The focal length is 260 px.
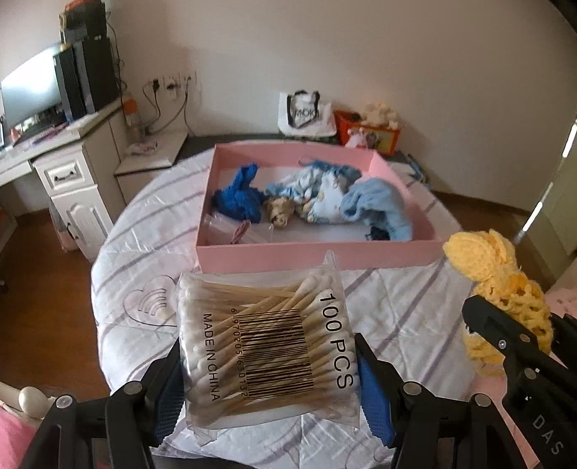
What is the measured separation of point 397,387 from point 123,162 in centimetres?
145.1

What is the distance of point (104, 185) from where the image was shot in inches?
39.16

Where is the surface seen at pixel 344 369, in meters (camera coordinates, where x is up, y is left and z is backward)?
(-0.050, -0.022, -0.088)

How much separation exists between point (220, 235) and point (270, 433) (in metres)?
0.221

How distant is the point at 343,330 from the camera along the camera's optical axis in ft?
0.316

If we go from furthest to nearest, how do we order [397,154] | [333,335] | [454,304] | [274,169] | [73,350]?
[397,154], [73,350], [274,169], [454,304], [333,335]

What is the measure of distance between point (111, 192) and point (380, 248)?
125.9 cm

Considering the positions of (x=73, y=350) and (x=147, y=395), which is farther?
(x=73, y=350)

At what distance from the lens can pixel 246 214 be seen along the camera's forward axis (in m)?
0.338

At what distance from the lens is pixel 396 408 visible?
0.063 m

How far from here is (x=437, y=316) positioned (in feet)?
0.940

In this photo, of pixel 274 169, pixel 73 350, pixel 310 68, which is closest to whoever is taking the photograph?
pixel 274 169

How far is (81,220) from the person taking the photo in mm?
1016

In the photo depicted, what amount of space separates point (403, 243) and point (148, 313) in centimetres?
31.5

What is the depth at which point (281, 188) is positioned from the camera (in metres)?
0.391

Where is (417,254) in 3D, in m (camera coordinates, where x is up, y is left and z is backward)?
(-0.022, -0.175, -0.324)

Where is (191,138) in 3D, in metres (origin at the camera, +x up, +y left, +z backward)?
(0.578, 0.554, -1.390)

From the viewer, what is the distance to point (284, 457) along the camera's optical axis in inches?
6.75

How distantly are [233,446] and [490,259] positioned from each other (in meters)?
0.257

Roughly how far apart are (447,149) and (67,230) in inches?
101.85

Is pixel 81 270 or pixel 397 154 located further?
pixel 397 154

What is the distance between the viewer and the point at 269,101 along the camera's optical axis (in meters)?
1.363

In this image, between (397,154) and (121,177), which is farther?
(397,154)
